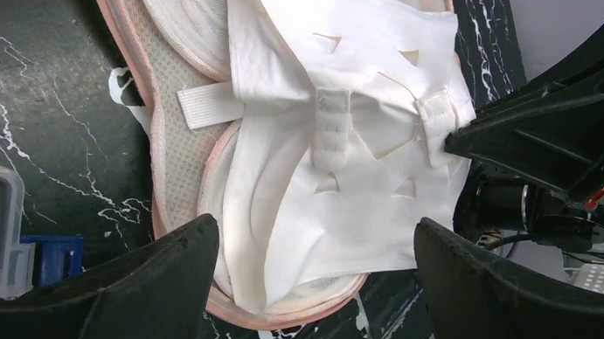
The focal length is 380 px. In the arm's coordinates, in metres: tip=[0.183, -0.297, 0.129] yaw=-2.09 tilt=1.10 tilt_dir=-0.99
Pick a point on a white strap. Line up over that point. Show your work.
White strap: at (211, 105)
Where the gripper would land: (195, 211)
Offset right in the image ≈ -0.006 m, ignoring height (the point only appears right of the landing spot because of the viewpoint)
Offset up in the image ≈ 0.060 m
Image right, in the arm's axes = (cos(yaw), sin(yaw)) = (cos(-2.09), sin(-2.09)) = (-0.496, -0.868)
Image up, in the arm's axes = (-sin(yaw), cos(yaw)) = (0.868, -0.496)
Move = offset right × image right + offset up × image up = -0.006 × (-0.496, -0.868) + 0.060 × (0.868, -0.496) = (0.055, -0.025) m
Goal = tip + move = (0.183, -0.297) + (0.055, -0.025) = (0.238, -0.322) m
Distance to move = √(0.055² + (-0.025)²) = 0.060 m
Lined up before moving (within 0.02 m)? 0.060 ≥ 0.02, so no
